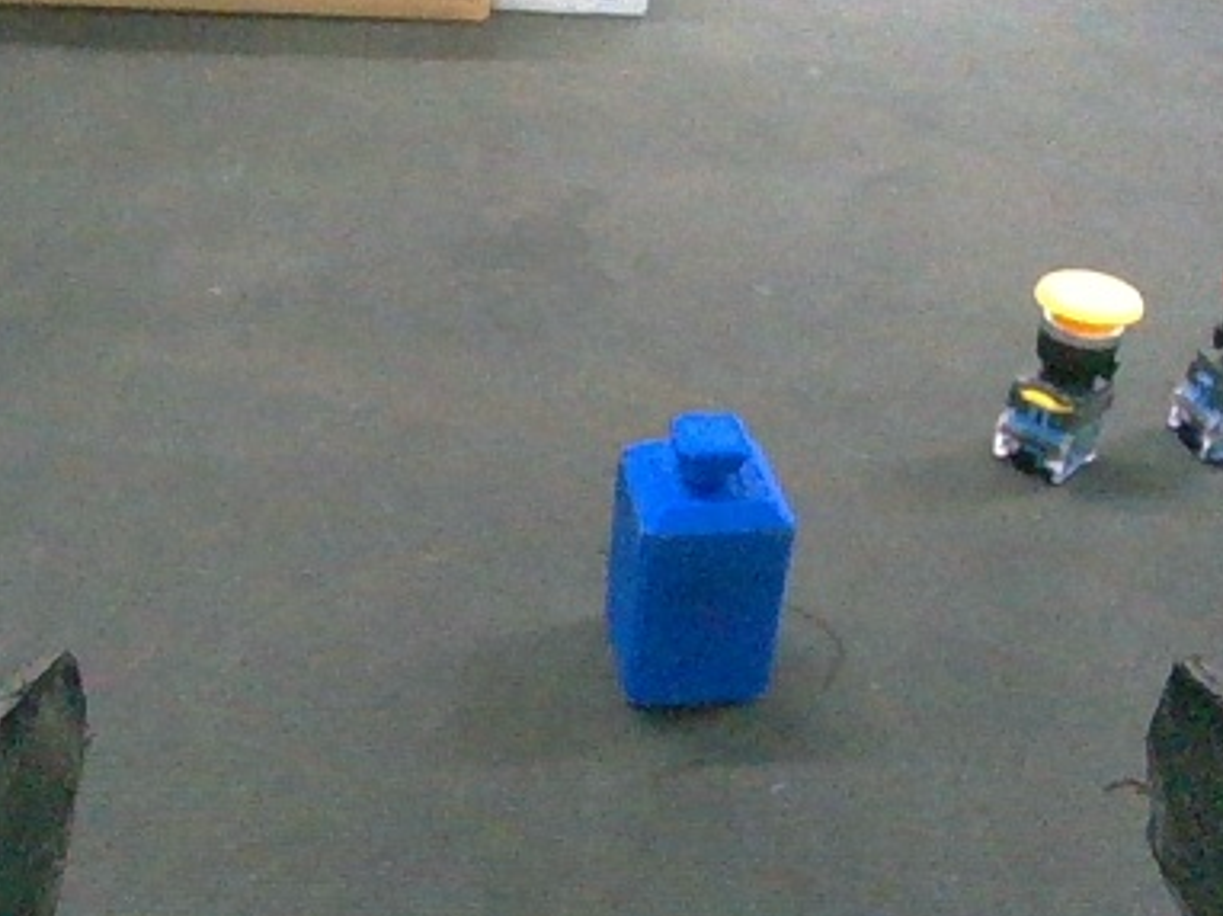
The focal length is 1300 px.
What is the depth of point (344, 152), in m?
0.850
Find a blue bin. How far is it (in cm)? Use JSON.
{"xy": [705, 520], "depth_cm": 37.6}
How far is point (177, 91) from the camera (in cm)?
95.7
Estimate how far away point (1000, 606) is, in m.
0.456
